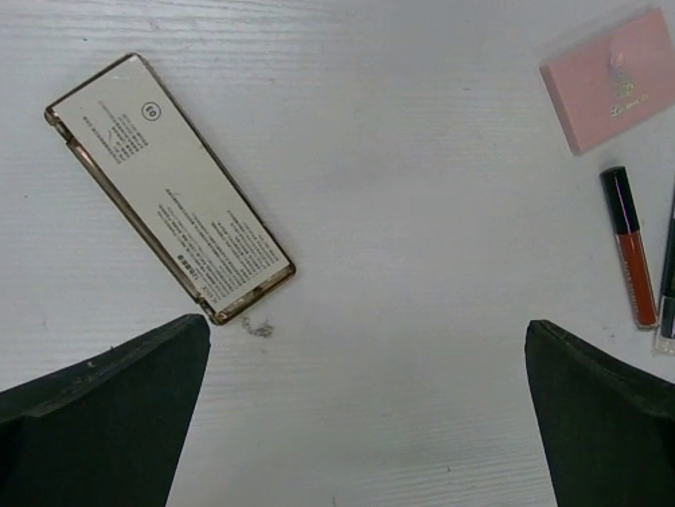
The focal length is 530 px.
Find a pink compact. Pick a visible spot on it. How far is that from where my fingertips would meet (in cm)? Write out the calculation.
Where the fingertips would meet: at (363, 327), depth: about 14.9 cm
Pink compact: at (620, 78), depth: about 28.8 cm
Forward = object depth - fingertip depth = 28.8 - 14.9 = 13.9 cm
Right of the fingertips: about 13.6 cm
Down from the fingertips: about -12.1 cm
Total distance = sqrt(forward^2 + right^2 + down^2) = sqrt(13.9^2 + 13.6^2 + (-12.1)^2) = 22.9 cm
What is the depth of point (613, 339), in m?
0.328
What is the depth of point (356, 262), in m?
0.286
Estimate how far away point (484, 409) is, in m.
0.319
